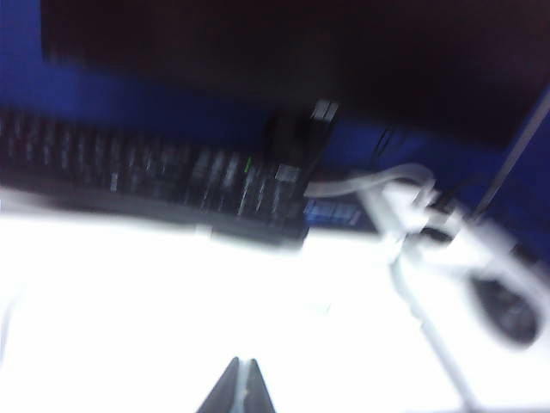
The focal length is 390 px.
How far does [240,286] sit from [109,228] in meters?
0.149

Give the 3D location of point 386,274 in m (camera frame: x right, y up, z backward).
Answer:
(0.125, -0.081, -0.470)

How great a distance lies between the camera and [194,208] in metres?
0.421

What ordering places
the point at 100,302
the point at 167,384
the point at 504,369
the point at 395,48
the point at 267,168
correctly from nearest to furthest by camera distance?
the point at 167,384 → the point at 100,302 → the point at 504,369 → the point at 395,48 → the point at 267,168

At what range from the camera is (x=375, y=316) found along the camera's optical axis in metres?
0.402

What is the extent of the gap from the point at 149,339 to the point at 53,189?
0.660ft

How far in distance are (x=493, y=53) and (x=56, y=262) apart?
539 millimetres

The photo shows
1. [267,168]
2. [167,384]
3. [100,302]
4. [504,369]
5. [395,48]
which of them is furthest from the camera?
[267,168]

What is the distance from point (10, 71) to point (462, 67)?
1.916ft

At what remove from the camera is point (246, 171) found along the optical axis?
505 mm

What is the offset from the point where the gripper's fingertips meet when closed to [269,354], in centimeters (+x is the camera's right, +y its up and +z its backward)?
(-0.2, -8.4, -23.0)

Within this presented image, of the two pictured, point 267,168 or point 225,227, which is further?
point 267,168

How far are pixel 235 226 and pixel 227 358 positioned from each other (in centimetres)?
14.9

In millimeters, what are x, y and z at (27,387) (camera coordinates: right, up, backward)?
(-163, -115, -249)

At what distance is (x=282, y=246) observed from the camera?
461mm

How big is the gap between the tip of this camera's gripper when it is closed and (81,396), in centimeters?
21.7

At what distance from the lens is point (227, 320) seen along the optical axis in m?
0.343

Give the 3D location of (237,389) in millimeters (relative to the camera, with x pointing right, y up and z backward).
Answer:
(-10, -40, -86)

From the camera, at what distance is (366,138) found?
2.243ft

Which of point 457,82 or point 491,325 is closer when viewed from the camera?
point 491,325

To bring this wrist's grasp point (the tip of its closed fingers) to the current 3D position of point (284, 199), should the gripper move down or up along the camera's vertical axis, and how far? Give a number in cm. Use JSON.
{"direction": "up", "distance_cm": 4.8}

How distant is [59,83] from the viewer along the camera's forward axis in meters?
0.535

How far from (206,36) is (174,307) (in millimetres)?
276

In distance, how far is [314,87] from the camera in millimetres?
469

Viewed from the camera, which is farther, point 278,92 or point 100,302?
point 278,92

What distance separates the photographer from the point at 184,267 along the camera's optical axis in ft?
1.263

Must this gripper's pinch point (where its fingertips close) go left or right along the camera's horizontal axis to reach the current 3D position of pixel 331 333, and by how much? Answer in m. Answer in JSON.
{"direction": "right", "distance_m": 0.055}
